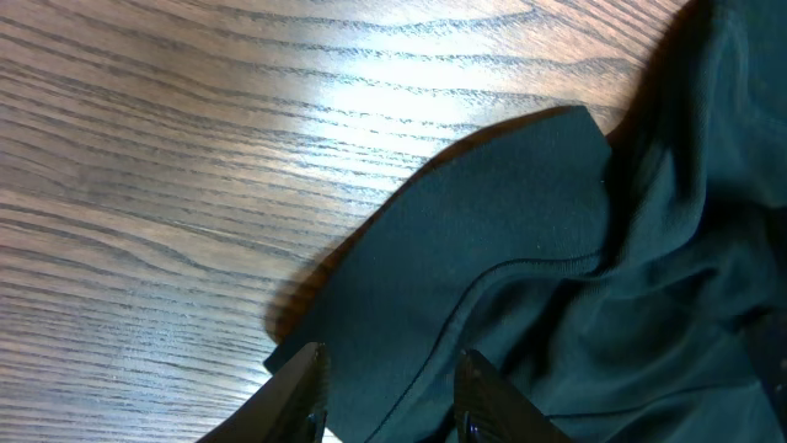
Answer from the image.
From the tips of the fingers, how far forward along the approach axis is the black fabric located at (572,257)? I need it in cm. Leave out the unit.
8.1
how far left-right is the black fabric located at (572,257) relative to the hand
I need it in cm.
7.9 right
